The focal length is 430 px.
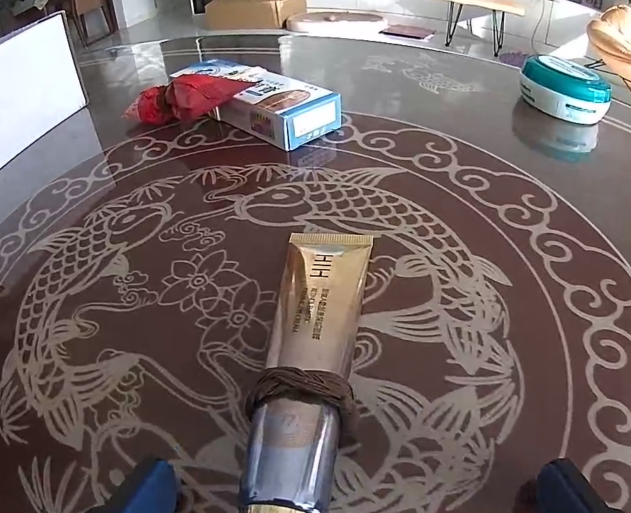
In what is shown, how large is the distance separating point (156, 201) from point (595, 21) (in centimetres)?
192.3

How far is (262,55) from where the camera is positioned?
36.9cm

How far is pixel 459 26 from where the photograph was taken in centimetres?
217.1

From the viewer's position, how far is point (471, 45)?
7.000 feet

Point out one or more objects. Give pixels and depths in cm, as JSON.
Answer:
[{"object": "gold cream tube", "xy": [326, 308], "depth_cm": 11.5}]

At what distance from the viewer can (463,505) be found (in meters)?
0.088

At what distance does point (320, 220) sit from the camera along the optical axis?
17.3 cm

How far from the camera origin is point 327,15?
242.8 centimetres

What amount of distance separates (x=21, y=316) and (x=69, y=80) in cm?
25.0

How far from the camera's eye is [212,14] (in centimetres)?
255.0

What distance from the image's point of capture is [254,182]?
19.7 cm

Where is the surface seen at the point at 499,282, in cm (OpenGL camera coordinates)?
(6.6, -0.8, -14.3)

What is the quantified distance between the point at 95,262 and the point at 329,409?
0.128 meters

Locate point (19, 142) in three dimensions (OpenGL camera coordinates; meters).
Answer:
(-0.241, 0.105, -0.278)

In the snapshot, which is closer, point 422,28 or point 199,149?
point 199,149

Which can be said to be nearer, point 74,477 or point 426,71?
point 74,477

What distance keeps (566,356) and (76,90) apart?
39.7 centimetres
